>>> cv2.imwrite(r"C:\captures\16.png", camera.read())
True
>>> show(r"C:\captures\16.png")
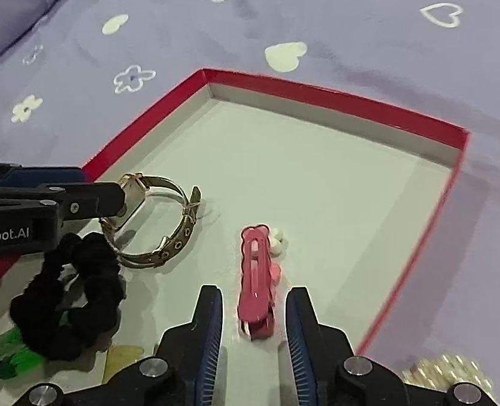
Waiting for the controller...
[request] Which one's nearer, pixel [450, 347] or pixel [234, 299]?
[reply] Pixel [450, 347]
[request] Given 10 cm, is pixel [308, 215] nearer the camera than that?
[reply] No
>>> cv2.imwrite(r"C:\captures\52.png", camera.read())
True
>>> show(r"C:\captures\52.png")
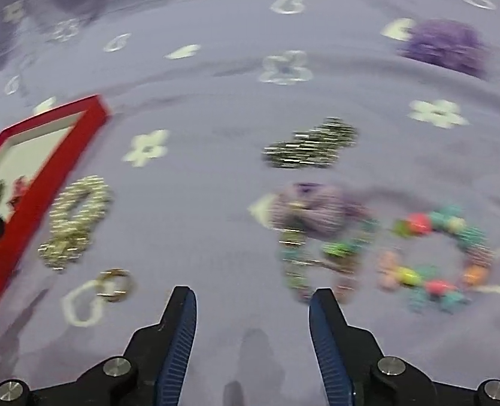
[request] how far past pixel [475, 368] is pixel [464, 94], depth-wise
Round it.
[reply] 12 cm
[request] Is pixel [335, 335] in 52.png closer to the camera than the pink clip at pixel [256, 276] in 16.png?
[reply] Yes
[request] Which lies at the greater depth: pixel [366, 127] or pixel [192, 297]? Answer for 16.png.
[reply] Pixel [366, 127]
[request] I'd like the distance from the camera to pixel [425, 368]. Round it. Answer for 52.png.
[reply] 13 cm
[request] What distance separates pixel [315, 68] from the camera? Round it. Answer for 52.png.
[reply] 32 cm
